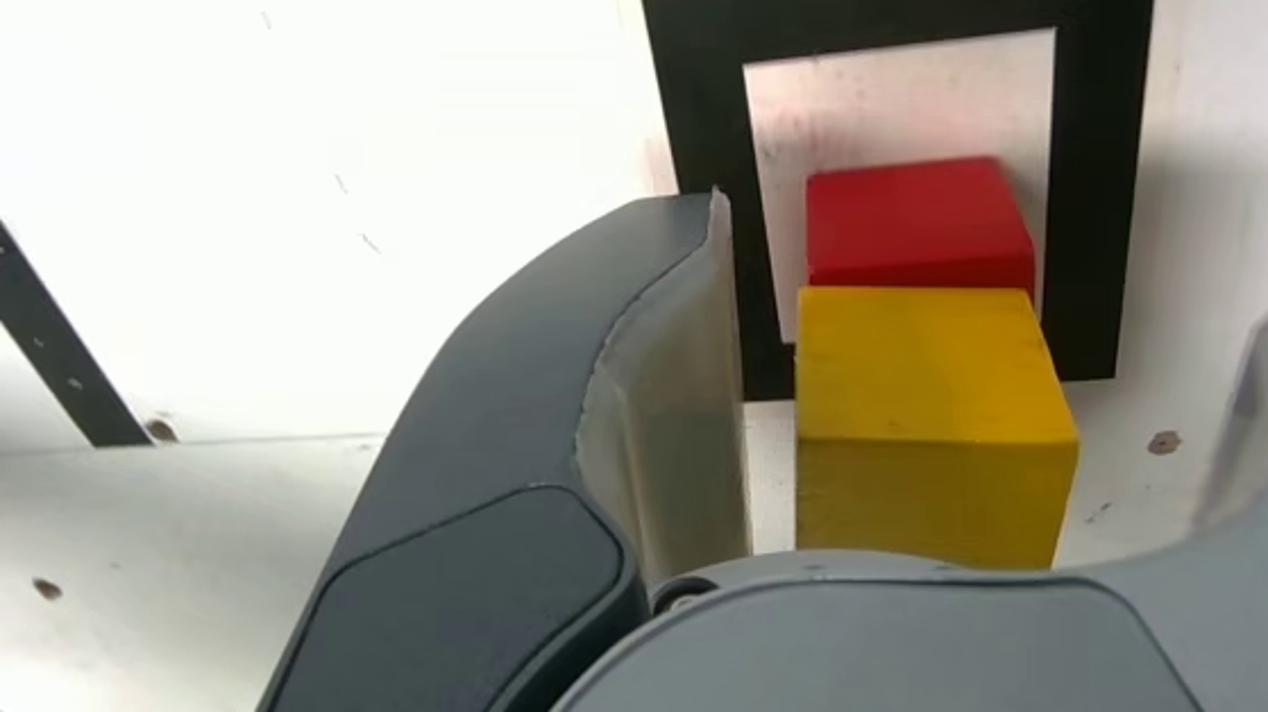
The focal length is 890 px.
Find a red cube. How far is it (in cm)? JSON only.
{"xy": [919, 225], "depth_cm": 16.6}
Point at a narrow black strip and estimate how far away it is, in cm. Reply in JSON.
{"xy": [37, 327], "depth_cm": 23.5}
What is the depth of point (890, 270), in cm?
15.8
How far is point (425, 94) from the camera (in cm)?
18.9
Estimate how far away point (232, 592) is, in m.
0.291
